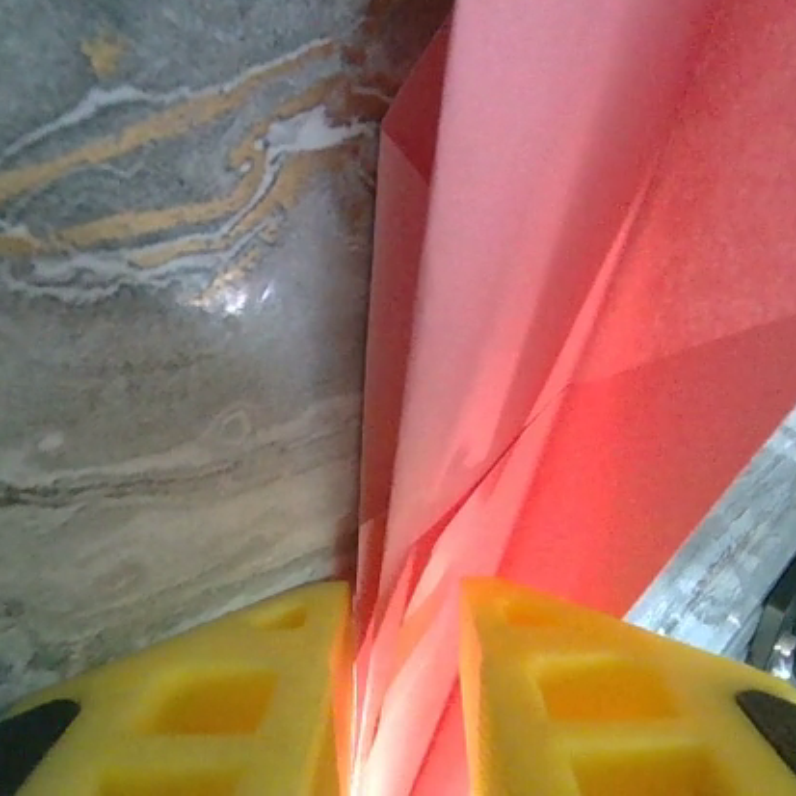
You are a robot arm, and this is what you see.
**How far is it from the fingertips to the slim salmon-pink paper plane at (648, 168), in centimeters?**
About 6.6 centimeters

